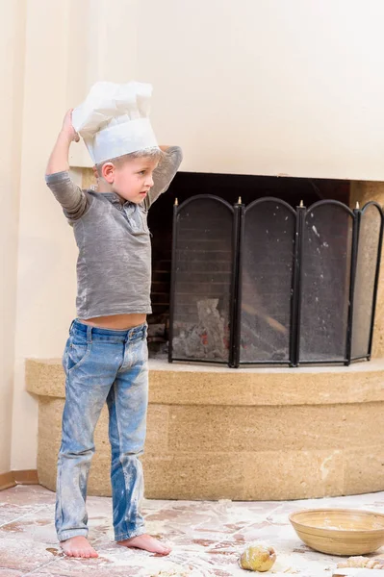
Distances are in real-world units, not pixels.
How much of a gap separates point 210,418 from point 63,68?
1330 mm

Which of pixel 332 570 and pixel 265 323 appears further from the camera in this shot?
pixel 265 323

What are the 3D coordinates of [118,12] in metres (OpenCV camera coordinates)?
(-0.25, -0.96, 3.20)

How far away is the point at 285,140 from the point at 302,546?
1.45 metres

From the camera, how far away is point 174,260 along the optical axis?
3312 mm

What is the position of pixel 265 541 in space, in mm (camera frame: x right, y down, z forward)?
(208, 723, 2623)

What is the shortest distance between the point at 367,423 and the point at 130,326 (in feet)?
3.92

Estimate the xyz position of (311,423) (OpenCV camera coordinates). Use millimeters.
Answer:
(417, 472, 3217)

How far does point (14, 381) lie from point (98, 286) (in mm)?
929

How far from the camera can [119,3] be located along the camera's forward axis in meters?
3.20

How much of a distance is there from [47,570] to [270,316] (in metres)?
1.35

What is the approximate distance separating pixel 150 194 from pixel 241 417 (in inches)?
36.3

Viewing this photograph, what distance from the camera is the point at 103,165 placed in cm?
249

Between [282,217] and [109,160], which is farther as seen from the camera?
[282,217]

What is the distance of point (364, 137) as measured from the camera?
133 inches

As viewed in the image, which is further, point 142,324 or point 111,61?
point 111,61

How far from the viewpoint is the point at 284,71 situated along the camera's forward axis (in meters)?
3.28

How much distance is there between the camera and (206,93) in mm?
3250

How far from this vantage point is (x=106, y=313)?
2.45m

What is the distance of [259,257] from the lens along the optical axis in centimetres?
332

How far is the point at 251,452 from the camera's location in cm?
317
